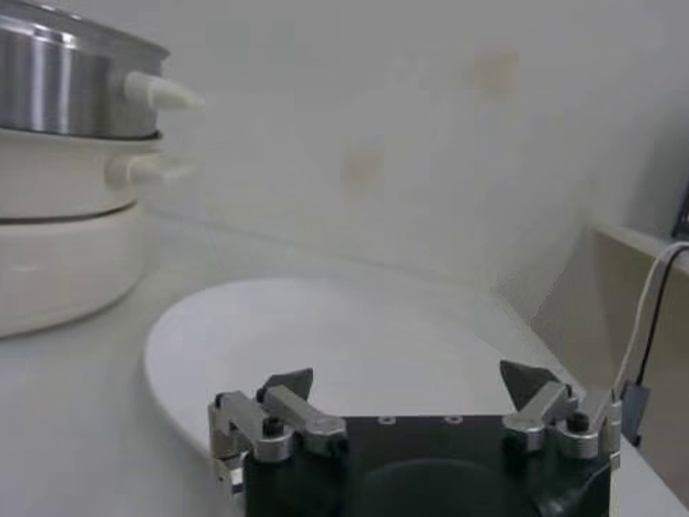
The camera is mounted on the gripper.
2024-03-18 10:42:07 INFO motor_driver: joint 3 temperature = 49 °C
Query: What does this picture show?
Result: A robot gripper with open jaws is in front of a white plate on a pale surface, with stacked cookware to the left and cables to the right.
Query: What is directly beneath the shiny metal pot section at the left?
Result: A cream-coloured section with a handle is directly beneath it.
Query: From the camera's point of view, is the plate at x=330, y=337 or the point at x=77, y=391 farther away?
Result: plate at x=330, y=337
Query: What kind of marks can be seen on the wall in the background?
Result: The wall has a couple of faint yellowish-tan patches on it.
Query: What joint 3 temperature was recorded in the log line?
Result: The log line recorded a joint 3 temperature of 49 °C.
Query: depth from camera for the steamer at x=35, y=83
[mm] Leave out the unit.
Result: 303
